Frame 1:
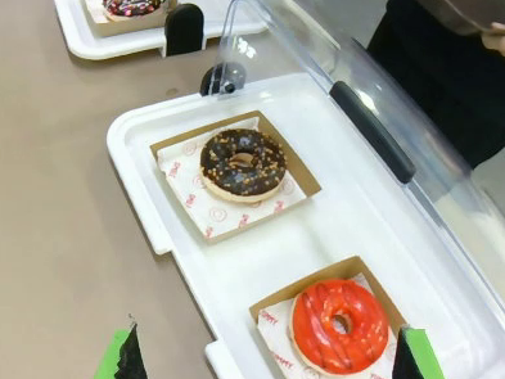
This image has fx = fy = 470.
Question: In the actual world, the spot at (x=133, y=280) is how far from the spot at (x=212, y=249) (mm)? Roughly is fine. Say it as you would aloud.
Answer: eighty-five millimetres

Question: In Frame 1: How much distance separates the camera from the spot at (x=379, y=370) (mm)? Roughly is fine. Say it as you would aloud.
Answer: four hundred four millimetres

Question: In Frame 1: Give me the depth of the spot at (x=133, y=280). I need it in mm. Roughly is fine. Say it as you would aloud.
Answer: four hundred thirty-one millimetres

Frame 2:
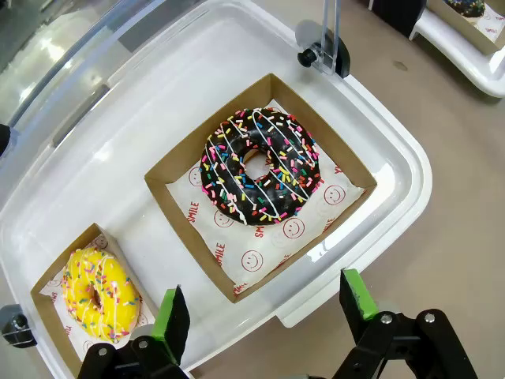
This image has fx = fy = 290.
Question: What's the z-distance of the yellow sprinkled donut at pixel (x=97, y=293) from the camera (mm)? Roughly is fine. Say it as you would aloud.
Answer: two hundred thirty-eight millimetres

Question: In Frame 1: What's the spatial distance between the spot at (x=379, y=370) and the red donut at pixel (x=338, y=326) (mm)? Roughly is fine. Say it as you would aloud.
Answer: sixty-one millimetres

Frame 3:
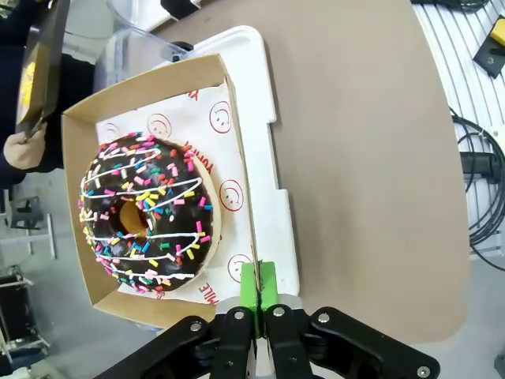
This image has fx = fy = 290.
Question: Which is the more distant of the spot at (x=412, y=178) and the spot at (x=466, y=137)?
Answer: the spot at (x=466, y=137)

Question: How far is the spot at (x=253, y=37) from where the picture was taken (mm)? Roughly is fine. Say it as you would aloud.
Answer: four hundred eight millimetres

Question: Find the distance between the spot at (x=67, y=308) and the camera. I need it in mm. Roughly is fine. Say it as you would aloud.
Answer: two thousand five hundred fifty-four millimetres

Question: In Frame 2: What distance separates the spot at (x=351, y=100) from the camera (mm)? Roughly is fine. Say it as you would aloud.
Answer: two hundred twenty-three millimetres

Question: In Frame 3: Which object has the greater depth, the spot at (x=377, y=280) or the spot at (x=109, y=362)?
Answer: the spot at (x=109, y=362)

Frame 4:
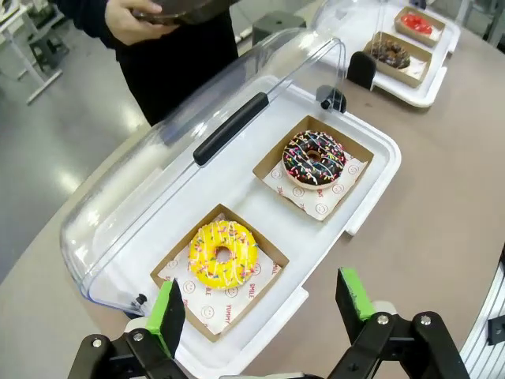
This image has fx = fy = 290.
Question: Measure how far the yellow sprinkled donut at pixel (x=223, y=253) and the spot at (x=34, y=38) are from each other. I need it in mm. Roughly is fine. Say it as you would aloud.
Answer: three thousand five hundred seventy-nine millimetres

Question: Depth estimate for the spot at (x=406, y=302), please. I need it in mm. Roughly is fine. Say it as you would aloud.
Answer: three hundred forty millimetres

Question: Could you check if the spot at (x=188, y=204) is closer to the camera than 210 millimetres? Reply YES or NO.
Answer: NO

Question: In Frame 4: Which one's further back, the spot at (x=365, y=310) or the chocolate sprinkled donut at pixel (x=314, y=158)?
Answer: the chocolate sprinkled donut at pixel (x=314, y=158)

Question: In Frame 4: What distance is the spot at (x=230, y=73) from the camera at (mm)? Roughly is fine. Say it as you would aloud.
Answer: three hundred twenty-six millimetres

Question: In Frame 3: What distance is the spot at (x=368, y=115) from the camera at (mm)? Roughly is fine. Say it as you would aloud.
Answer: three hundred sixty-three millimetres

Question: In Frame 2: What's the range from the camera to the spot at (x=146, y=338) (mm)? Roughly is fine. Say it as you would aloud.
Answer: ninety-one millimetres

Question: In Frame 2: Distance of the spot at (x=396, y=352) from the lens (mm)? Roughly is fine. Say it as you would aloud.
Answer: eighty-six millimetres

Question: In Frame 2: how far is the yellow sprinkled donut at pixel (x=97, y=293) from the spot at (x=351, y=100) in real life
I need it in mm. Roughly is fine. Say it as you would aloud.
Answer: two hundred ninety-three millimetres

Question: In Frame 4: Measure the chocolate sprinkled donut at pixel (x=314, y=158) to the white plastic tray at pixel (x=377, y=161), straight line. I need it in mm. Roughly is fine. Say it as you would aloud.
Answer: one hundred seven millimetres

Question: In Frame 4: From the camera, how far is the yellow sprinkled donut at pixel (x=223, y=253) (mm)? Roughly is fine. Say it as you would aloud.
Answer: three hundred eighty-eight millimetres

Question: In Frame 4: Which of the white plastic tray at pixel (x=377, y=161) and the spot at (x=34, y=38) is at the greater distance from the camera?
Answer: the spot at (x=34, y=38)

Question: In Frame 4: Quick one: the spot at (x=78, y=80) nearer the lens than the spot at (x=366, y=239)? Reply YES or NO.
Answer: NO

